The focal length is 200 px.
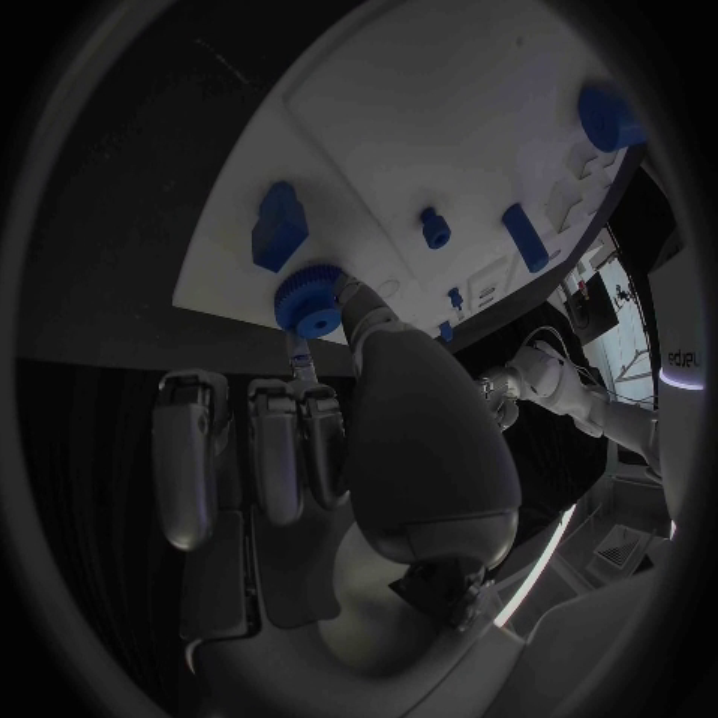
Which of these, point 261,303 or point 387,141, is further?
point 261,303

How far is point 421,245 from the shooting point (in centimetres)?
11.4

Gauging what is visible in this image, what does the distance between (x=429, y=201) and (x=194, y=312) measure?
0.16 m

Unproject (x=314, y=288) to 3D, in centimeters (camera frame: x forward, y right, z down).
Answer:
(12.5, -2.9, -3.7)

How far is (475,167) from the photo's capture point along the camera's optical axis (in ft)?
0.23

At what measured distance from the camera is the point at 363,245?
120mm

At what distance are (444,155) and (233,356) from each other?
8.35 inches

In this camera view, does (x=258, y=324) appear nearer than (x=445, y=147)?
No

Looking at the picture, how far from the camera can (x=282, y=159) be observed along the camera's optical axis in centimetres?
6.2

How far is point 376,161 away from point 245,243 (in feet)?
0.23

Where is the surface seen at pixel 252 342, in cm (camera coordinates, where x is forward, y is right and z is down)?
(17.7, -10.2, -1.3)

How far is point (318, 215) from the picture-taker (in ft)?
0.30

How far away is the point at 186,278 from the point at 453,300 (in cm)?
25.1

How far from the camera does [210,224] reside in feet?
0.23

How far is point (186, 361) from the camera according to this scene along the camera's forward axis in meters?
0.15

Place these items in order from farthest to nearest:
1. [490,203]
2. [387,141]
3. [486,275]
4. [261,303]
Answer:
[486,275] → [261,303] → [490,203] → [387,141]

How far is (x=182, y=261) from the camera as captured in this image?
0.08 meters

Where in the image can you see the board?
(433, 105)
